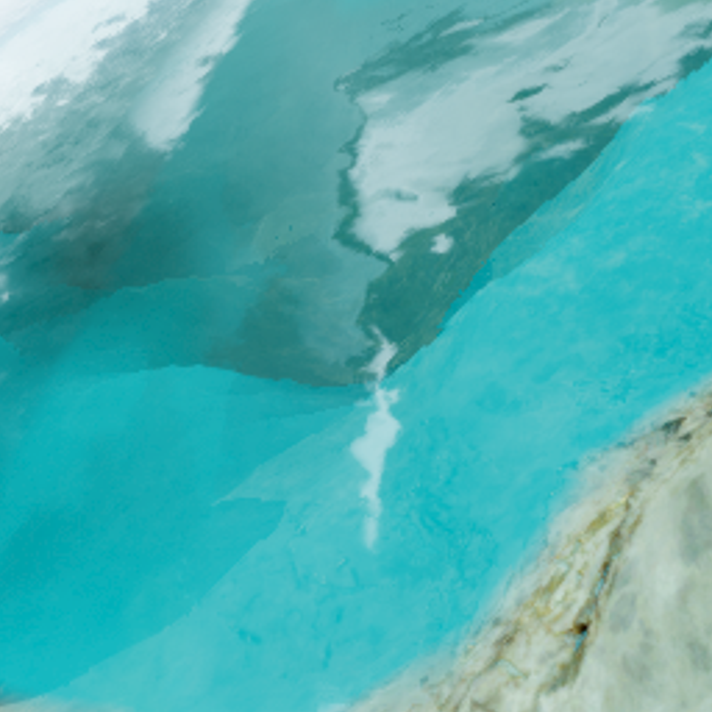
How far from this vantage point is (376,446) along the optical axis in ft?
30.3

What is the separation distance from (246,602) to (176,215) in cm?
2585

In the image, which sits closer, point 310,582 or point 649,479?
point 649,479

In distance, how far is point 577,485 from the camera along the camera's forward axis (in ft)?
21.9

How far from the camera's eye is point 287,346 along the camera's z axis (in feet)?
66.8

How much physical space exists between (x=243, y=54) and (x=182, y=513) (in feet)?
108

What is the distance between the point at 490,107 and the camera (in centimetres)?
2706

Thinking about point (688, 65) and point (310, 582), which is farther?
point (688, 65)

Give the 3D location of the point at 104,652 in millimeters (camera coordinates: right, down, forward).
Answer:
(-2300, 2590, 8279)

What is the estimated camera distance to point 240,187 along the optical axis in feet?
107

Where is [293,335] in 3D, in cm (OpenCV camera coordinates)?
(-156, -58, 2126)

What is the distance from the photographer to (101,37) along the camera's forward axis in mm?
62996

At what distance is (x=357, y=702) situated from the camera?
6.38 metres

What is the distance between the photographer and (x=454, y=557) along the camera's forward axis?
7.16 meters

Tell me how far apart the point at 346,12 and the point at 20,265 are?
1500 centimetres

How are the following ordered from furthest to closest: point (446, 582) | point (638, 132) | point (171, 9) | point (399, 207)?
1. point (171, 9)
2. point (399, 207)
3. point (638, 132)
4. point (446, 582)

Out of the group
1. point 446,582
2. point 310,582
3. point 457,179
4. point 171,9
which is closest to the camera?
point 446,582

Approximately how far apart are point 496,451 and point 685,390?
1584mm

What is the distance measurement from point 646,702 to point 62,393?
11402 millimetres

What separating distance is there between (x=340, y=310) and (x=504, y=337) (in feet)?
44.0

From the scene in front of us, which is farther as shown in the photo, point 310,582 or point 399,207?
point 399,207

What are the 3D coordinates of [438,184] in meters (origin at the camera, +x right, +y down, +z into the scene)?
(2.07, -4.60, 23.75)

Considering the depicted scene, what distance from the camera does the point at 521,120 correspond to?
26049mm
